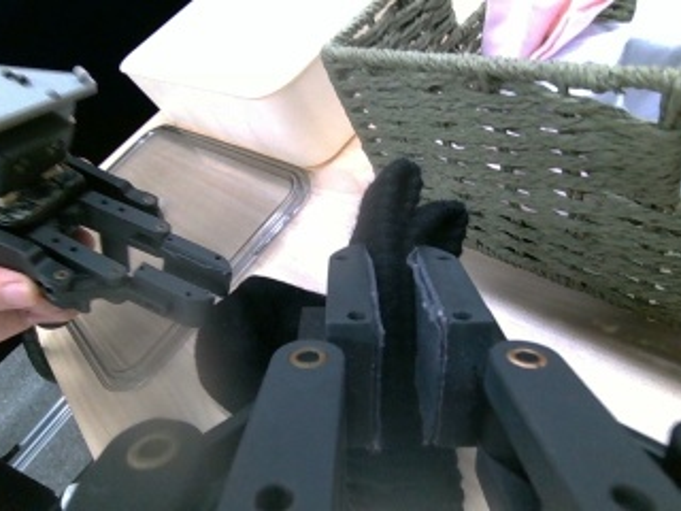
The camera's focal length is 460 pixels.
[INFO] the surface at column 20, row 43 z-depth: 108.6 centimetres
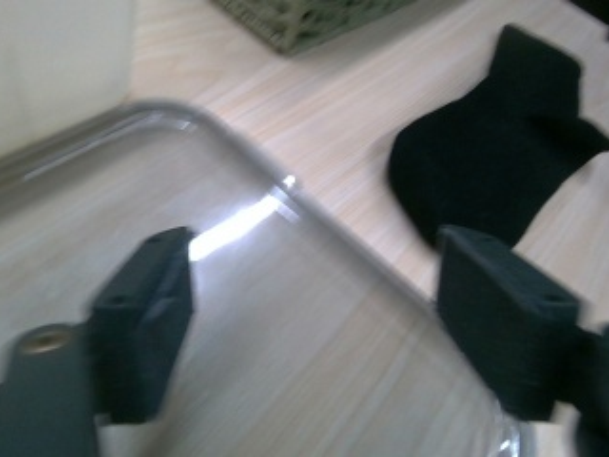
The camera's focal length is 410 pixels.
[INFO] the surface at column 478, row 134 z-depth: 25.0 centimetres
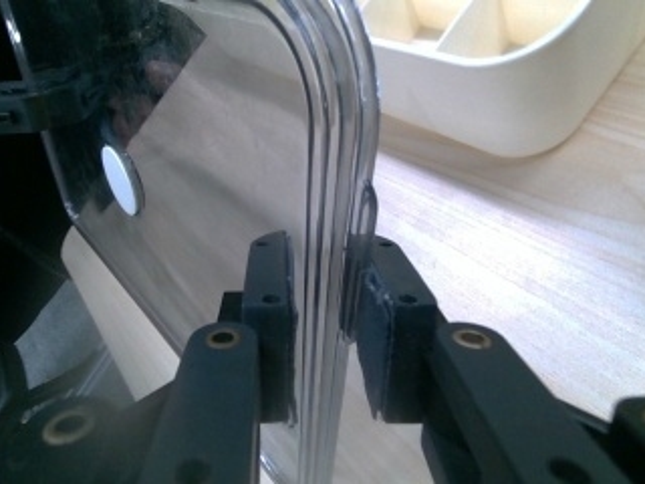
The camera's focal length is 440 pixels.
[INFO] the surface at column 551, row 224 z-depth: 19.5 centimetres
